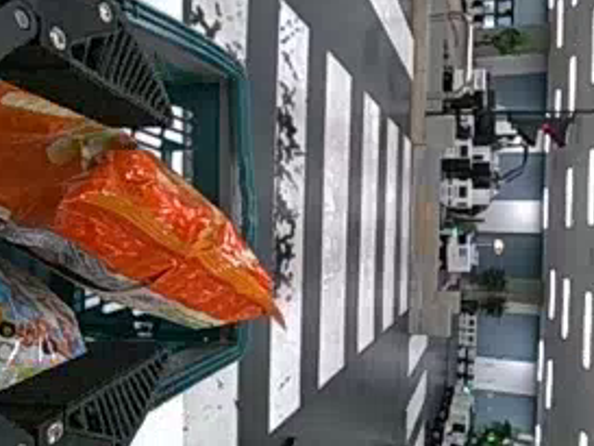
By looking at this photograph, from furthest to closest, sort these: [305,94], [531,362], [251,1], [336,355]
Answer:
[531,362], [336,355], [305,94], [251,1]

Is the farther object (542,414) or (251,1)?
(542,414)

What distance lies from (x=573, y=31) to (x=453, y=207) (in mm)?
4550

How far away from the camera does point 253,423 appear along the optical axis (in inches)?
90.55

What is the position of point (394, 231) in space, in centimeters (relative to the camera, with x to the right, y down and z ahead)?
(112.9, 10.1, 534.4)

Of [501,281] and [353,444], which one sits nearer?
[353,444]

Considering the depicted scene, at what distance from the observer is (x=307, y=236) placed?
9.532 feet

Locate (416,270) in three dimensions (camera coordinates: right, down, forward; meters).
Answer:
(1.715, 0.685, 6.612)

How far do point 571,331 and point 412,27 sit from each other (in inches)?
264.70

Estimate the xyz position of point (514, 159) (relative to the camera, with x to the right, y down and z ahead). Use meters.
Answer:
(6.386, -1.859, 13.368)

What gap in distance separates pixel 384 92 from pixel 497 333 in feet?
36.825

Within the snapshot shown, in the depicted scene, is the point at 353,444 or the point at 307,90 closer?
the point at 307,90

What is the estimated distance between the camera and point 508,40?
1327.9 cm

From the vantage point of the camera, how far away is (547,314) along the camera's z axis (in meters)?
12.029

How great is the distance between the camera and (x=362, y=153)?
13.026 ft

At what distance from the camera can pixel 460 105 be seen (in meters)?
7.999

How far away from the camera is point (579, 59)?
8663mm

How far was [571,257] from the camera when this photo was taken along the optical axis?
30.204 feet

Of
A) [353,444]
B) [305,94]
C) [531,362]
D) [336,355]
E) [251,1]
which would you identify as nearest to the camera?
[251,1]

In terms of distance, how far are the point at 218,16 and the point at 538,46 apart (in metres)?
13.828

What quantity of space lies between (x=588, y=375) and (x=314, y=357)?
6.403m

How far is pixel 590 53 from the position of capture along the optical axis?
304.75 inches

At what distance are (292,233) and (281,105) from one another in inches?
27.81
